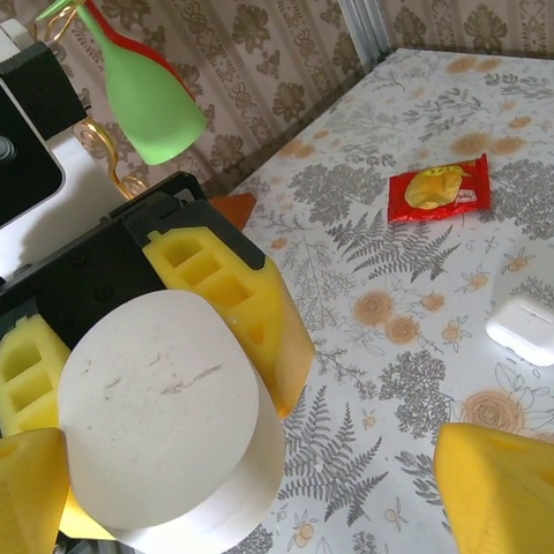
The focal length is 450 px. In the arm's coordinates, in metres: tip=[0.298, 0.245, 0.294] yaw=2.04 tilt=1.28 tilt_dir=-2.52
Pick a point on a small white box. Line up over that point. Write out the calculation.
Small white box: pixel (540, 335)
Where the gripper would land: (253, 448)
Gap right in the picture ≈ 0.110 m
Gap up in the picture ≈ 0.163 m
Picture right, in the arm's axes = (cos(yaw), sin(yaw)) = (cos(2.04), sin(2.04)) = (-0.452, 0.892)
Picture up, in the arm's axes = (-sin(yaw), cos(yaw)) = (-0.892, -0.452)
Move = gap right * picture right + gap up * picture up = 0.110 * (-0.452, 0.892) + 0.163 * (-0.892, -0.452) = (-0.195, 0.024) m
Target = tip + move = (0.298, 0.245) + (-0.195, 0.024) = (0.103, 0.269) m
Distance to move = sqrt((-0.195)^2 + 0.024^2) = 0.196 m
Lined up already (within 0.02 m)? 0.196 >= 0.02, so no
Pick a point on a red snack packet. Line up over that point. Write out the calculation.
Red snack packet: pixel (443, 191)
Where the gripper would land: (253, 448)
Gap right in the picture ≈ 0.102 m
Gap up in the picture ≈ 0.358 m
Picture right, in the arm's axes = (cos(yaw), sin(yaw)) = (cos(2.04), sin(2.04)) = (-0.452, 0.892)
Picture up, in the arm's axes = (-sin(yaw), cos(yaw)) = (-0.892, -0.452)
Move = gap right * picture right + gap up * picture up = 0.102 * (-0.452, 0.892) + 0.358 * (-0.892, -0.452) = (-0.365, -0.071) m
Target = tip + move = (0.298, 0.245) + (-0.365, -0.071) = (-0.067, 0.174) m
Distance to move = sqrt((-0.365)^2 + (-0.071)^2) = 0.372 m
Lined up already (within 0.02 m)? 0.372 >= 0.02, so no
